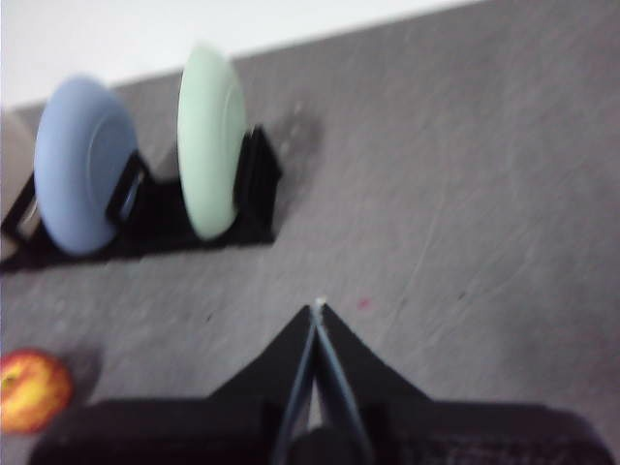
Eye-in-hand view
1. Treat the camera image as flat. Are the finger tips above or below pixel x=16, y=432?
The finger tips appear above pixel x=16, y=432 in the camera image.
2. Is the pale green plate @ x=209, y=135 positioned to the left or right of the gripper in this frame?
It's left for the pale green plate @ x=209, y=135.
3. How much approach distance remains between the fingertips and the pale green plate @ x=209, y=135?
Around 10.0 inches forward.
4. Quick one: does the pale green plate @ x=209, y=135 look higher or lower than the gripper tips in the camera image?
In the camera image, the pale green plate @ x=209, y=135 appears higher than the gripper tips.
